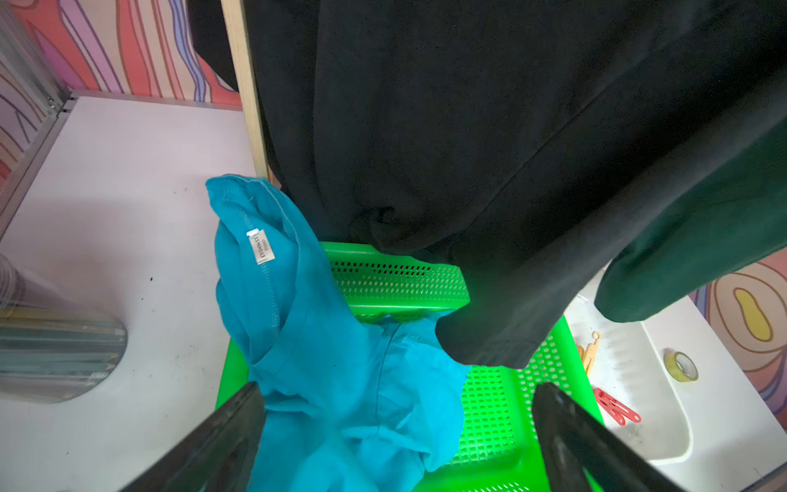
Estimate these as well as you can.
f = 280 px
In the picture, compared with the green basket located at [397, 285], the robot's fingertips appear lower.
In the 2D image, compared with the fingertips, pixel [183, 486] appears lower.
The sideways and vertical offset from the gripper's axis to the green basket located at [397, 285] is 0.4 cm right and 13.1 cm down.
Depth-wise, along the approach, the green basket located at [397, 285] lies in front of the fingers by 24.7 cm.
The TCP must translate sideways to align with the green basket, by 0.4 cm right.
